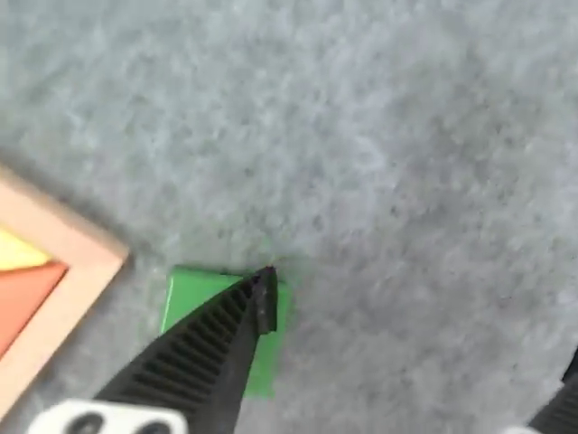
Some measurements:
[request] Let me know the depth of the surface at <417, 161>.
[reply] Roughly 12.8 centimeters
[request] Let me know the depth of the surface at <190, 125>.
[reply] Roughly 11.1 centimeters
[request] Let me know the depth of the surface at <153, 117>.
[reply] Roughly 10.8 centimeters
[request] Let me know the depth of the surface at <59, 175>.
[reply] Roughly 10.7 centimeters
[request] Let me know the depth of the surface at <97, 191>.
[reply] Roughly 11.0 centimeters
